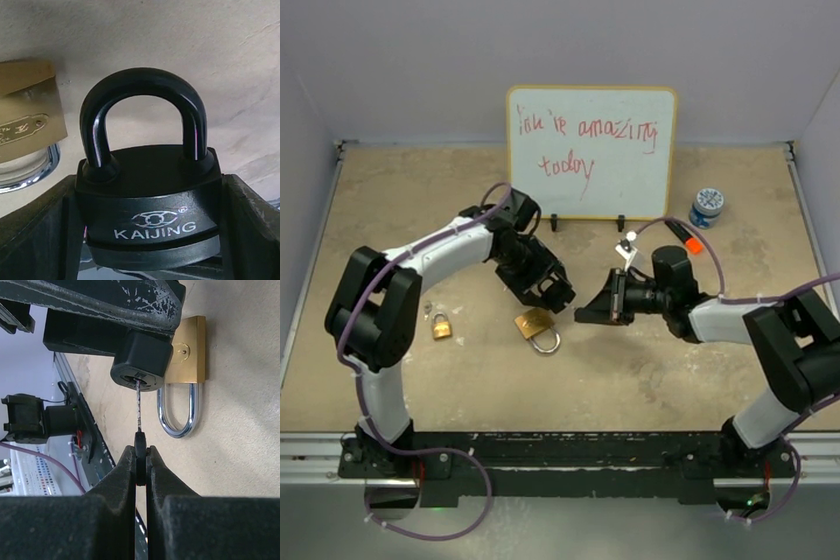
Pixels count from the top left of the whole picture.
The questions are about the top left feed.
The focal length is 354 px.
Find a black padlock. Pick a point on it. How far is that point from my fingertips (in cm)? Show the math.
Where the fingertips would meet: at (155, 180), depth ≈ 14.8 cm
Black padlock: at (153, 208), depth ≈ 11.9 cm
Ahead = object depth − fingertip depth = 11.9 − 14.8 = -2.9 cm
Right of the fingertips ≈ 0.1 cm
Down from the fingertips ≈ 0.4 cm
Total distance = √(ahead² + right² + down²) = √((-2.9)² + 0.1² + 0.4²) = 2.9 cm
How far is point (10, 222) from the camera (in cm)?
9.0
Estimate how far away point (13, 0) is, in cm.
12.0
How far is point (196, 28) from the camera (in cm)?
17.2
